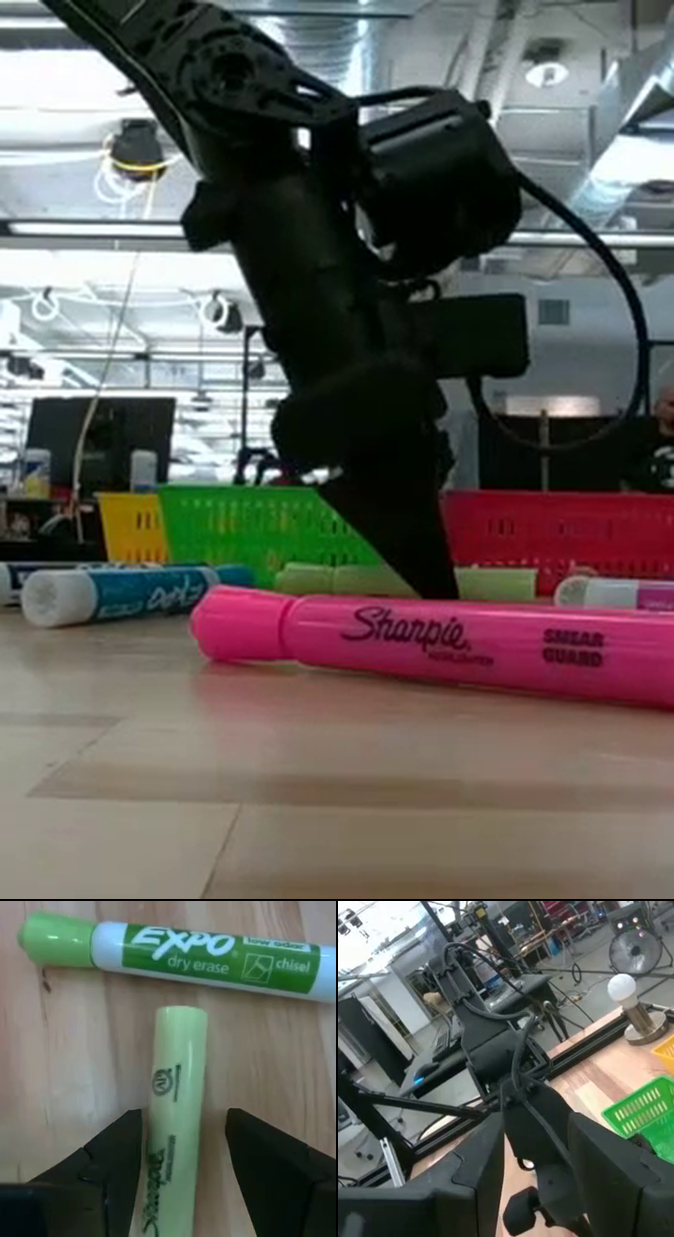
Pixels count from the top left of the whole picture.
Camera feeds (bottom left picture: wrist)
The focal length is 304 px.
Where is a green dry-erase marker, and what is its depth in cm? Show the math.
Pixel: (200, 958)
Opposite edges: (196, 983), (202, 932)
Size in pixels = √((202 − 196)² + (983 − 932)²) = 51 px
Actual size ≈ 1.6 cm
Depth = focal length × actual size ÷ size in pixels = 304 × 1.6 ÷ 51 = 9.5 cm
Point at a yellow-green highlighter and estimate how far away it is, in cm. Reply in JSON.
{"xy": [177, 1078], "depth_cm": 9.6}
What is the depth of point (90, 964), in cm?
10.9
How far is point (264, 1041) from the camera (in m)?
0.11
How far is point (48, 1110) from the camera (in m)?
0.12
